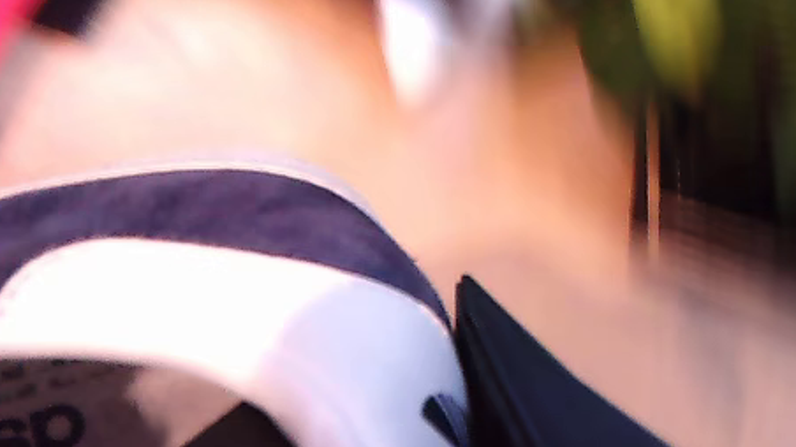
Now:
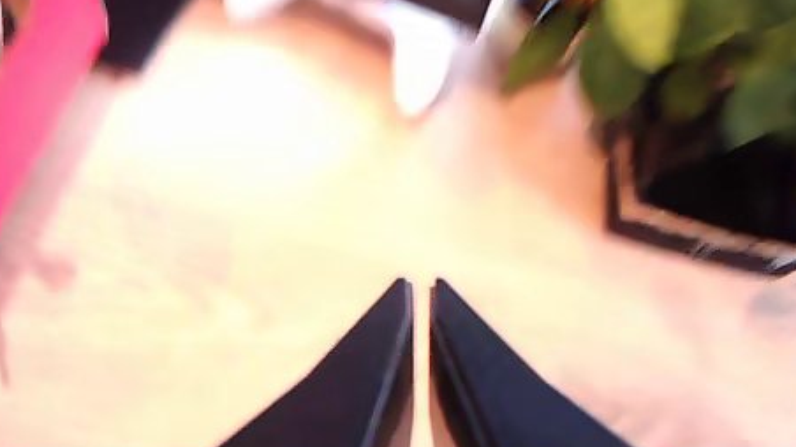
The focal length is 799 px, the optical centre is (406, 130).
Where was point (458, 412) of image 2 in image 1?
on the gripper
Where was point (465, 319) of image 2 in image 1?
on the gripper
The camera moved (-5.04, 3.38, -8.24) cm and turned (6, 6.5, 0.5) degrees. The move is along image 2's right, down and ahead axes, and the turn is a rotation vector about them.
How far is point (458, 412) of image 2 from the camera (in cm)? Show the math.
Same point in image 1: it moves with the camera, so can't triangulate
Estimated depth ≈ 9.5 cm
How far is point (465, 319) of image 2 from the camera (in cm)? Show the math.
Same point in image 1: it moves with the camera, so can't triangulate
Estimated depth ≈ 11.3 cm
